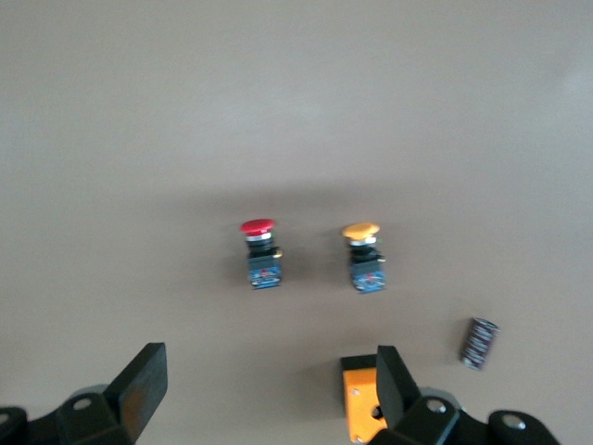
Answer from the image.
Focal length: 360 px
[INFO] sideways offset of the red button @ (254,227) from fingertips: left by 3.8 centimeters
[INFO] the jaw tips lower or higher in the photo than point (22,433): higher
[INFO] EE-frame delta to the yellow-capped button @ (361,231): right by 8.7 centimeters, up by 2.1 centimeters, forward by 26.0 centimeters
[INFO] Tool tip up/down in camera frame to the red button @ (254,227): up
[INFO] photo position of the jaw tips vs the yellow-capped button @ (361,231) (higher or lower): lower
